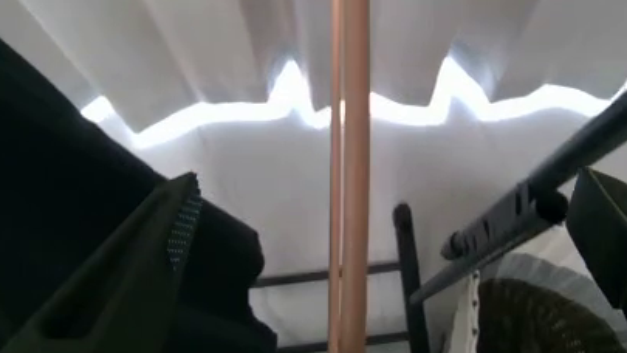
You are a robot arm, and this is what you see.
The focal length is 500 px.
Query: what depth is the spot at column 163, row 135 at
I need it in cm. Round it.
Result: Close to 114 cm.
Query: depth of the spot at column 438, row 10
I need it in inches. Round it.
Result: About 34 in from the camera.
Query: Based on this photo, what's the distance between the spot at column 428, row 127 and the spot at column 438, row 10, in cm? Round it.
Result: Around 31 cm.
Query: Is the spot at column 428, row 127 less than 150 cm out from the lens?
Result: yes
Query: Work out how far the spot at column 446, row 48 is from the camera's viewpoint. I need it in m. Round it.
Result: 0.99 m, roughly.
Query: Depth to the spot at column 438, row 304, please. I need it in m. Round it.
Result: Somewhere near 1.00 m.
